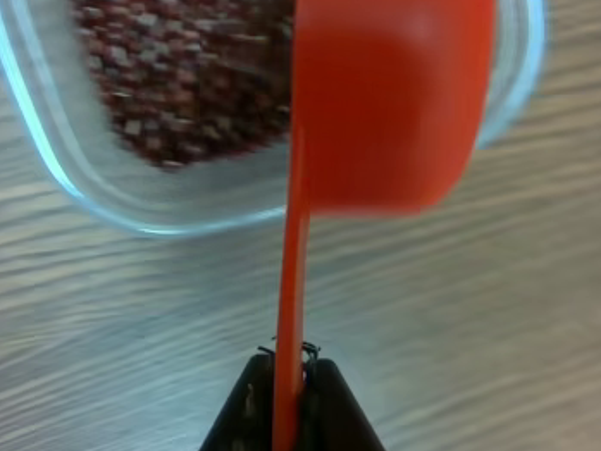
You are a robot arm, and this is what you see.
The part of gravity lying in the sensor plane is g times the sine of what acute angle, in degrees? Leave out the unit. 21
